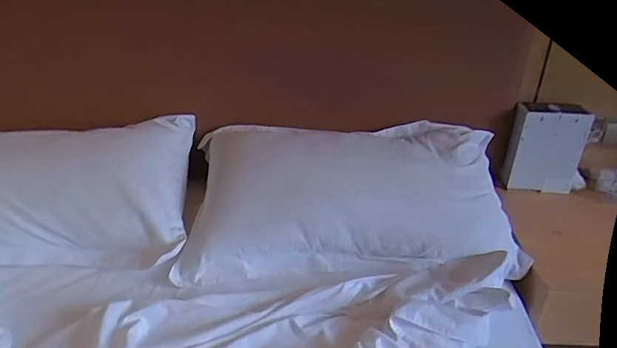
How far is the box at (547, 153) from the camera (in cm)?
126.8
